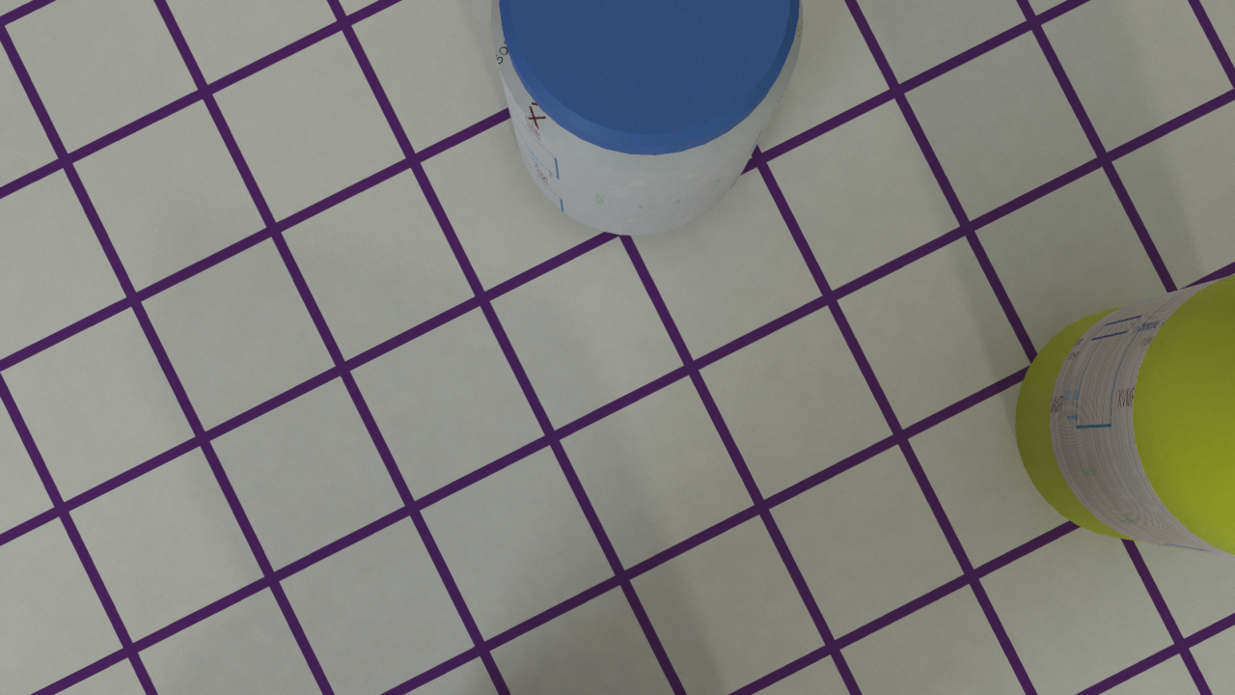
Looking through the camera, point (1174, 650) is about 52.3 centimetres away.
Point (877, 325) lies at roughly 52.7 centimetres from the camera.
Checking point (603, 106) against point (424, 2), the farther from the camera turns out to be point (424, 2).
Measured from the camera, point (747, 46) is 38.5 centimetres away.
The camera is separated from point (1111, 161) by 52.9 centimetres.
